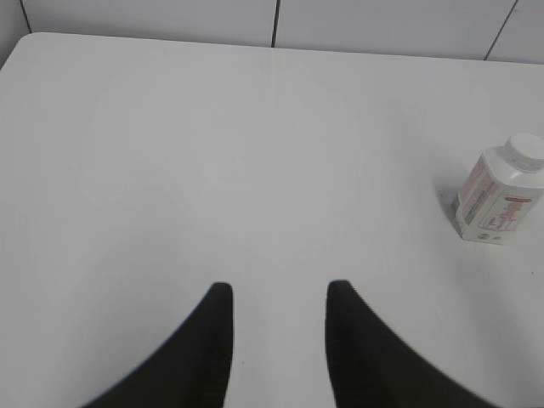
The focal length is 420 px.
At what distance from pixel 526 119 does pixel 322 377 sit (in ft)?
1.416

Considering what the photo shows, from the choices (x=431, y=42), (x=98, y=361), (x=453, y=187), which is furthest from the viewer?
(x=431, y=42)

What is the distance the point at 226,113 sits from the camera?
49.3 cm

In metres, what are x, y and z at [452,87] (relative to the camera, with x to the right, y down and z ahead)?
(0.245, -0.140, 0.571)

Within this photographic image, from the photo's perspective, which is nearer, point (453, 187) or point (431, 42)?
point (453, 187)

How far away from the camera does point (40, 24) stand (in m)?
0.578

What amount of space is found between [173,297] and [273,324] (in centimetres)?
8.1

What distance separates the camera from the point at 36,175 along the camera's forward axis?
405 millimetres

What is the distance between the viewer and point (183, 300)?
12.91 inches

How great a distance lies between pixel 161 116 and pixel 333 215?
0.229 m

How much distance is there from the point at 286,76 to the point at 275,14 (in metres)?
0.100

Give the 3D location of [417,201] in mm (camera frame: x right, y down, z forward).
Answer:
(146, 11, 420)

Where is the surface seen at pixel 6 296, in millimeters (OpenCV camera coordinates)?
(-203, 81, 322)

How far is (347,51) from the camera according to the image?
2.097 feet

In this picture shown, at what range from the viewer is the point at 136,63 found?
1.805 ft

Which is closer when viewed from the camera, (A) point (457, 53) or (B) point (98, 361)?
(B) point (98, 361)

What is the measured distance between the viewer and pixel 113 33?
605mm

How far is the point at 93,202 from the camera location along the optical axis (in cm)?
38.7

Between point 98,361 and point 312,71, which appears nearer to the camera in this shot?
point 98,361

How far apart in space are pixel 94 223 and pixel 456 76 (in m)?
0.506

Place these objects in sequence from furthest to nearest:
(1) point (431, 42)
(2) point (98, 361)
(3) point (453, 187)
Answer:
1. (1) point (431, 42)
2. (3) point (453, 187)
3. (2) point (98, 361)

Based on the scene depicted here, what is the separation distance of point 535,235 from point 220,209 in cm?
30.0

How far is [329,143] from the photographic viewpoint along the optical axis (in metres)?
0.470
